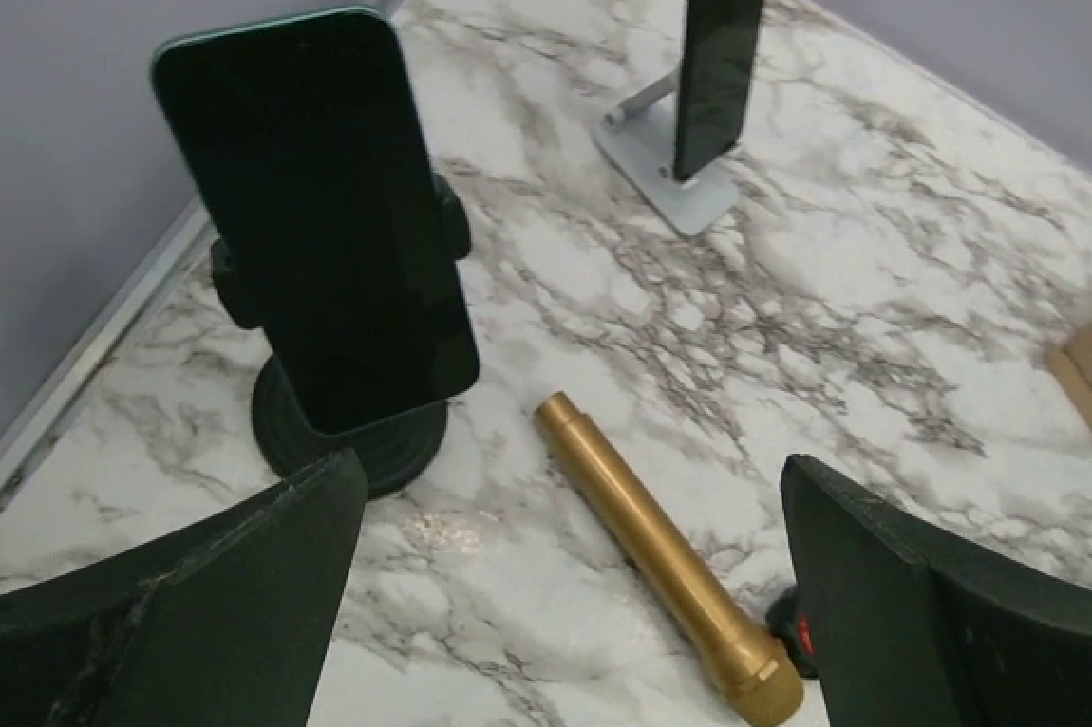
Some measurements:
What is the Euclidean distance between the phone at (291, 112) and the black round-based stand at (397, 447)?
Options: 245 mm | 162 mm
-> 245 mm
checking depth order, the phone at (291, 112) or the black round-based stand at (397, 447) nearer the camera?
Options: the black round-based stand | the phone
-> the phone
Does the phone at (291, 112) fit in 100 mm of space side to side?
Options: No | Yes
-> Yes
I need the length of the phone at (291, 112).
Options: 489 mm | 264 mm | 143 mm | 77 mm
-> 143 mm
